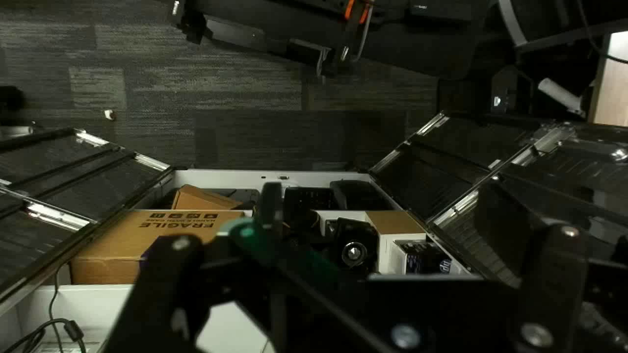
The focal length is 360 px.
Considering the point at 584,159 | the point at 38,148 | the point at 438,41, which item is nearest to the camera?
the point at 438,41

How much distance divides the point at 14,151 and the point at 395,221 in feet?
3.782

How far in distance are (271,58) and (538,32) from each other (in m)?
1.053

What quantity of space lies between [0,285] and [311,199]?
85.8 cm

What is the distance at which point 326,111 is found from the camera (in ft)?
5.690

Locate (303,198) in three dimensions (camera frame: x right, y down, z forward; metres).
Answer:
(-0.044, 0.075, 1.284)

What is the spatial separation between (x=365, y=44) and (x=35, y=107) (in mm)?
1739

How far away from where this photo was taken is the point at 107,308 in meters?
0.679

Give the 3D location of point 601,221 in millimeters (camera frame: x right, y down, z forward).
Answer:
(514, 79, 648)

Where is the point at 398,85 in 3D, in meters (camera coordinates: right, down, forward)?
(0.402, -0.450, 1.744)

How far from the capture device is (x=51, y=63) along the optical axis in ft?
5.283

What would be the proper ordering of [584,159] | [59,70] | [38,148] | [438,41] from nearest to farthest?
1. [438,41]
2. [584,159]
3. [38,148]
4. [59,70]

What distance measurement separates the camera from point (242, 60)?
164.7 cm

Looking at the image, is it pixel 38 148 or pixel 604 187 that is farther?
pixel 38 148

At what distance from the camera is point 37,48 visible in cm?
159.4

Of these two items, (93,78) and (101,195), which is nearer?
(101,195)

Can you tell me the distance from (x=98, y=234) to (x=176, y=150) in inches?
34.76

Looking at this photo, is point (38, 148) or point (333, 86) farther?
point (333, 86)

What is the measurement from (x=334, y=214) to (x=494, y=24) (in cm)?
130.5

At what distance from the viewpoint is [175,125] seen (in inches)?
66.48

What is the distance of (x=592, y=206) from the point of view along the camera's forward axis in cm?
68.2

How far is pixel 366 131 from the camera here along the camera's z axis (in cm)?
177.5

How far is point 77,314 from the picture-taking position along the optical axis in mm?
676
